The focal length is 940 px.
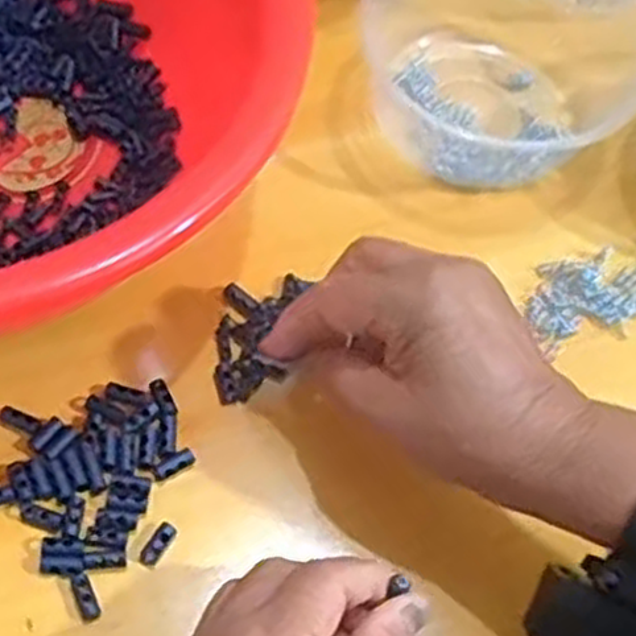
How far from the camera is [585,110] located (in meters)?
0.55

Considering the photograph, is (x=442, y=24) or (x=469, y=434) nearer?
(x=469, y=434)

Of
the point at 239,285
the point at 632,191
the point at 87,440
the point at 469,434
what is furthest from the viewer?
the point at 632,191

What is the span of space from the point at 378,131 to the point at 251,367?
0.520 ft

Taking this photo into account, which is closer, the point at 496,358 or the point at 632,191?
the point at 496,358

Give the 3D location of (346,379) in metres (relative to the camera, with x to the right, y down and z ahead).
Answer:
(0.010, 0.025, 0.382)

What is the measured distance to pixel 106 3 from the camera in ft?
1.71

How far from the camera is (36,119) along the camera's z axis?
1.620 feet

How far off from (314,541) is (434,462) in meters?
0.07

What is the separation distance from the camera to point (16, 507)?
1.275 feet

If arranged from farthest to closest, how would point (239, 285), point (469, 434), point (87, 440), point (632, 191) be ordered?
point (632, 191)
point (239, 285)
point (87, 440)
point (469, 434)

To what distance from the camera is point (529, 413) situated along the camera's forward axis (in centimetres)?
35.3

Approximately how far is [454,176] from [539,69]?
3.84 inches

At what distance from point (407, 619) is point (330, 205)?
22.7 cm

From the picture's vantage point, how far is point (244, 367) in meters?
0.44

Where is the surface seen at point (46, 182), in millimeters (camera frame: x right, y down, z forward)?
(-137, -68, 472)

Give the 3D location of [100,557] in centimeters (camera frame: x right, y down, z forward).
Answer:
(-9.1, 10.1, 38.2)

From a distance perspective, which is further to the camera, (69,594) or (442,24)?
(442,24)

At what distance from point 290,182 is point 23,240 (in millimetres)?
142

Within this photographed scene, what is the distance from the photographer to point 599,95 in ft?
1.81

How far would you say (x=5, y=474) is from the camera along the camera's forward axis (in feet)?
1.29

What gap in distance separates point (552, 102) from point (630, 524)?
289 millimetres

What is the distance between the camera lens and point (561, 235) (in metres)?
0.52
